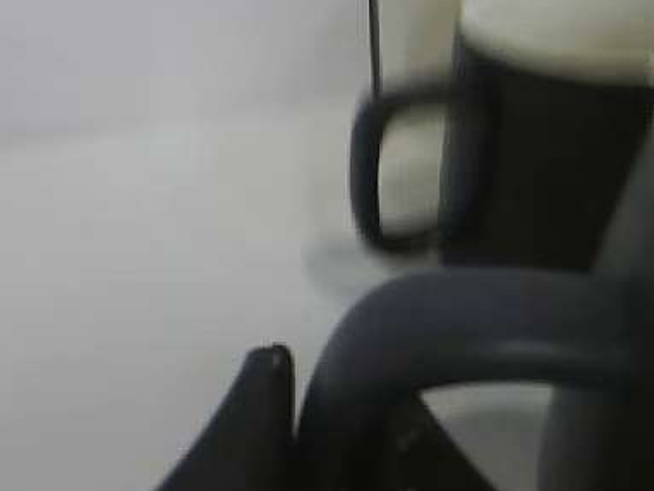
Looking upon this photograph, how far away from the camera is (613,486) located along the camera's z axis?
96mm

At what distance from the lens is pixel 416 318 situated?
9.1cm

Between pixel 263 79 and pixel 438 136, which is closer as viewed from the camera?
pixel 438 136

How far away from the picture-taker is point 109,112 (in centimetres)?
36.3

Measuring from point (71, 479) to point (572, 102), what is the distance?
14.5cm

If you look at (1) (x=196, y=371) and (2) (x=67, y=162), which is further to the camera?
(2) (x=67, y=162)

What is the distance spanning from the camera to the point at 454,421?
0.21 meters

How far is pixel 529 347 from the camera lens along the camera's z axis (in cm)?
8.5

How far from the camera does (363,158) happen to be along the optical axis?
0.737 ft

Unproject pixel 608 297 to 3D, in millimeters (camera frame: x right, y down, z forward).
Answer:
(29, 5, 89)

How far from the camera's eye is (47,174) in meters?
0.32

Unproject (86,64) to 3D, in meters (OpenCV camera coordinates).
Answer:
(-0.102, -0.077, 0.352)

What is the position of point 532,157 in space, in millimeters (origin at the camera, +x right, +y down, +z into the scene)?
(50, -22, 207)

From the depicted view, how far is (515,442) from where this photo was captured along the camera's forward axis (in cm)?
20.3

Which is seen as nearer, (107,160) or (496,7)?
(496,7)

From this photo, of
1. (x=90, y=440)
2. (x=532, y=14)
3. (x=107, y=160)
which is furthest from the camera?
(x=107, y=160)

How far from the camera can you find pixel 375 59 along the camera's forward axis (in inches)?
14.89

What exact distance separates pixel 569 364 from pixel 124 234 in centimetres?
21.9

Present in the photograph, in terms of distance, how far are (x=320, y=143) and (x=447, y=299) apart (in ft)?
0.79

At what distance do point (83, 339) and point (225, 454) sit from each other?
0.531ft

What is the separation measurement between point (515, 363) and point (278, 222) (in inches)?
7.98

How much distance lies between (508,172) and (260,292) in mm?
84

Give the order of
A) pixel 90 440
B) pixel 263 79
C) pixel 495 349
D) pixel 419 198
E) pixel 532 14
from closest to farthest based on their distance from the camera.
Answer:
pixel 495 349 → pixel 90 440 → pixel 532 14 → pixel 419 198 → pixel 263 79
